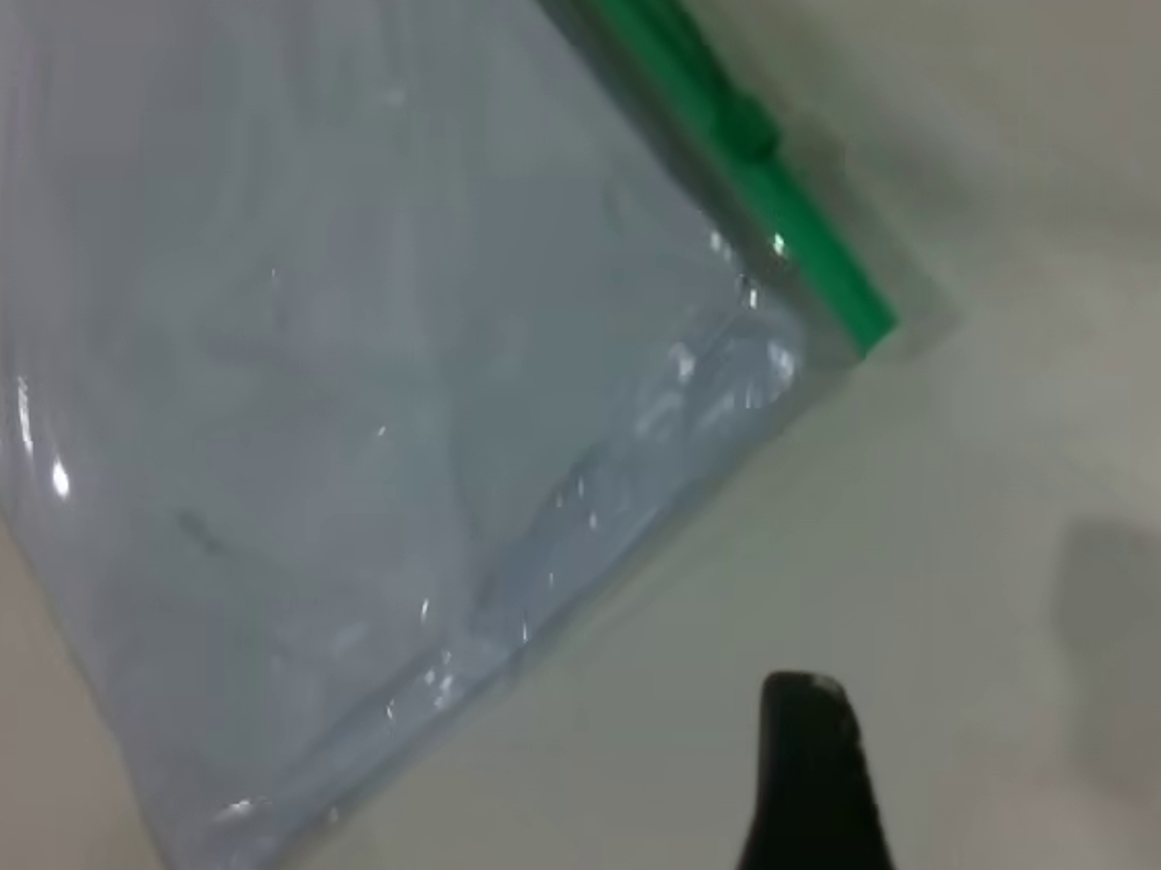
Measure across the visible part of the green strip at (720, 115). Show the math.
Actual size ≈ 1.2 cm
Opposite edges: (695, 135), (748, 95)
Apparent size = sqrt((748 - 695)^2 + (135 - 95)^2) = 66 px
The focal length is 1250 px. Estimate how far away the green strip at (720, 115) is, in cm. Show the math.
Distance = focal length * actual size / apparent size = 1250 * 1.2 / 66 = 22.7 cm
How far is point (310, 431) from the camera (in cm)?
29.9
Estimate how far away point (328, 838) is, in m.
0.304
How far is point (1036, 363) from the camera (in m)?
0.220
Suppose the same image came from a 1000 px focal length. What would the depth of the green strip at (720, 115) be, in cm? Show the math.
Distance = focal length * actual size / apparent size = 1000 * 1.2 / 66 = 18.2 cm
